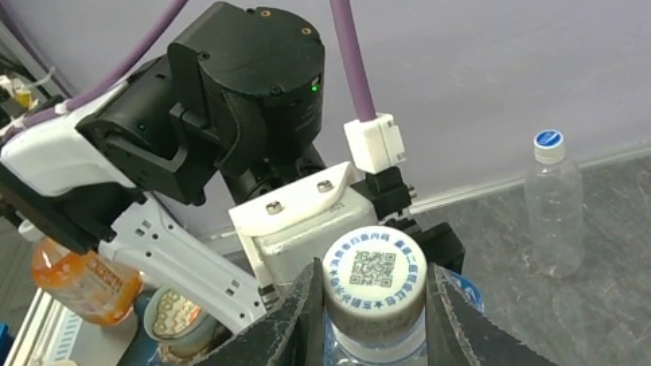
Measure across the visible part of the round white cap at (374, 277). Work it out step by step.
Real size: about 3.1 cm
Edge pixels: (374, 226), (374, 343)
Size in the image = 343 - 226 = 117 px
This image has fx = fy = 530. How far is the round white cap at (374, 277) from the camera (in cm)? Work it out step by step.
Depth = focal length * real size / size in the image = 530 * 3.1 / 117 = 14.0 cm
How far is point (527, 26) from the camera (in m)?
0.683
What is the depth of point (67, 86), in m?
0.690
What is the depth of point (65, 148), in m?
0.371
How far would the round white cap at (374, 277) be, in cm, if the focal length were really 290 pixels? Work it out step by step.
Depth = focal length * real size / size in the image = 290 * 3.1 / 117 = 7.7 cm
